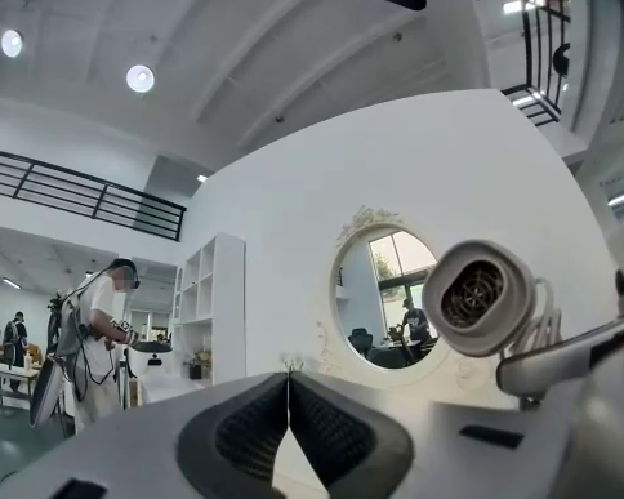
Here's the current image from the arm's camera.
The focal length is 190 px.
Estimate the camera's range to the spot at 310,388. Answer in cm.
Approximately 8.2 cm.

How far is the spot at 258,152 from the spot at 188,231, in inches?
Approximately 72.3 in.

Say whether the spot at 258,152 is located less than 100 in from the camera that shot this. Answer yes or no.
Yes.

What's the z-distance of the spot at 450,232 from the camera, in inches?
Approximately 25.4 in.

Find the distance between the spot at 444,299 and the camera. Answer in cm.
Approximately 10.4 cm.

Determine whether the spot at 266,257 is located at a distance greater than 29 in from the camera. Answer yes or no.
Yes.

